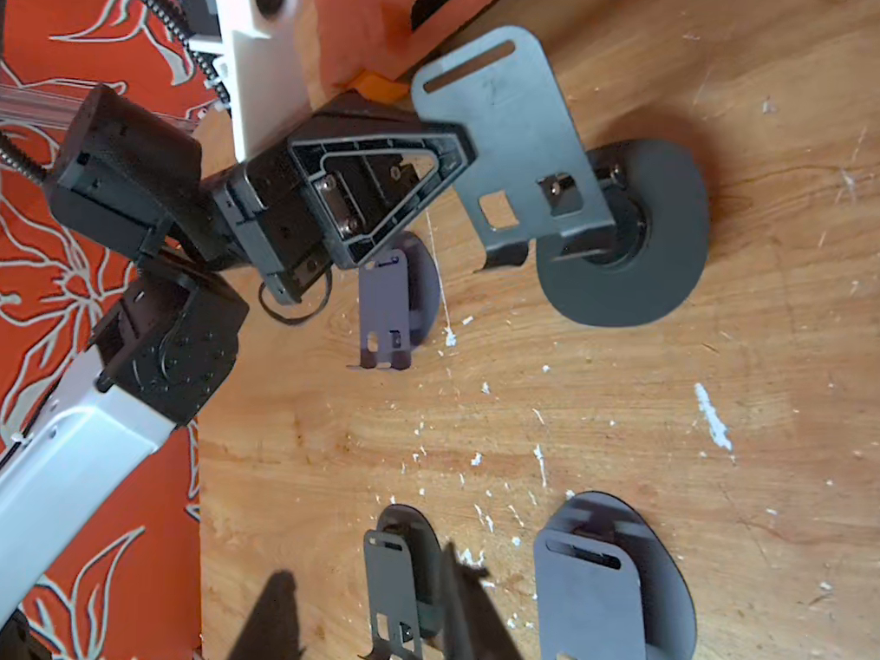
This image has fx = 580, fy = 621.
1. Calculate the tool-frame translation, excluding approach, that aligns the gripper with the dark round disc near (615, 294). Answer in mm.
right 116 millimeters, down 47 millimeters
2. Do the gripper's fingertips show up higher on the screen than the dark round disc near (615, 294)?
no
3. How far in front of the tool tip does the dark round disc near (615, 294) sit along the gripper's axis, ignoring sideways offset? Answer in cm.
roughly 18.4 centimeters
